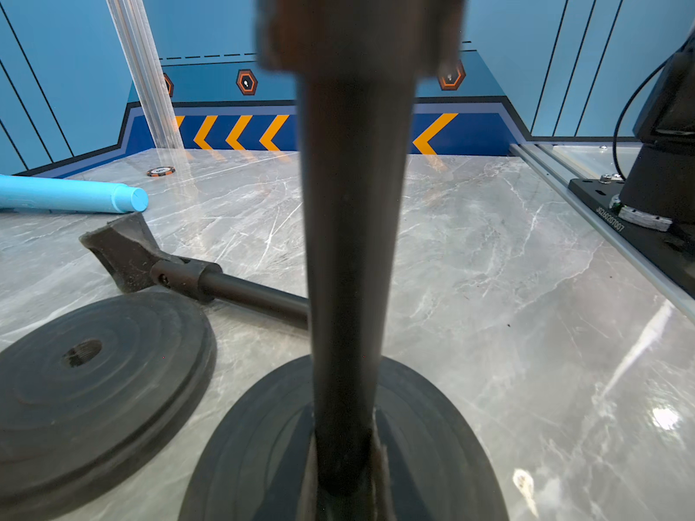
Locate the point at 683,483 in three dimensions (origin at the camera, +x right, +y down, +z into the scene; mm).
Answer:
(130, 80, 115)

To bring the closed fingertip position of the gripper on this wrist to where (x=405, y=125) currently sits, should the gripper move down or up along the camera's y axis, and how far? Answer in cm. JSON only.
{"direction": "up", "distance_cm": 6.6}

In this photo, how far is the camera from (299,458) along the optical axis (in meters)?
0.071

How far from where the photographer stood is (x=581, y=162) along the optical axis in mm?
438

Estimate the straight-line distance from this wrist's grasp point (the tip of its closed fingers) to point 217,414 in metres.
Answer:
0.078

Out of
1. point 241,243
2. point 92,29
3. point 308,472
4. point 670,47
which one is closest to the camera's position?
point 308,472

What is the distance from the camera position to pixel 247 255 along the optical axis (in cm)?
25.6

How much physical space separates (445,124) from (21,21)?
67.9cm

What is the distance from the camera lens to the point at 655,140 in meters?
0.235

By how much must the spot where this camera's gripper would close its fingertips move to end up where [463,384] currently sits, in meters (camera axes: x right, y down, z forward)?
(0.060, 0.010, 0.055)

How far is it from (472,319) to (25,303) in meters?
0.314

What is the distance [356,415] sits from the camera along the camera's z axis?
6.9cm

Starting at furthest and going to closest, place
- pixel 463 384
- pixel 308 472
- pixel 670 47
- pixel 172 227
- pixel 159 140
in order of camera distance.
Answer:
pixel 159 140
pixel 670 47
pixel 172 227
pixel 463 384
pixel 308 472

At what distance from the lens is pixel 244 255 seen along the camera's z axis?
255 millimetres

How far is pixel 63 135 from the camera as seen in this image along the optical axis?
0.483 meters

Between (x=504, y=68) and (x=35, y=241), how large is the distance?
671 mm

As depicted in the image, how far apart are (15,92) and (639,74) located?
3.108ft

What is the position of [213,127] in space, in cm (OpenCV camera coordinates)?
(-30.1, -27.9, 64.7)

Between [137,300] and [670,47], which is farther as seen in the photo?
[670,47]

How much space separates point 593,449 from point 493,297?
3.69 inches

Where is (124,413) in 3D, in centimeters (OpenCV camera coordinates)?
(-9.4, 6.0, 12.2)

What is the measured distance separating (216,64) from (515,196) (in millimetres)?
598

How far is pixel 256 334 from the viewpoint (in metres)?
0.181

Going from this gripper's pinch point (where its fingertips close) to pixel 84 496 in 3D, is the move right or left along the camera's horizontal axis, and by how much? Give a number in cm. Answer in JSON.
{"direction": "left", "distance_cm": 9.9}

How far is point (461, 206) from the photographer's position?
0.326m

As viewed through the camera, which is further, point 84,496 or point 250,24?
point 250,24

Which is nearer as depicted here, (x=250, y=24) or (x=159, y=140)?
(x=250, y=24)
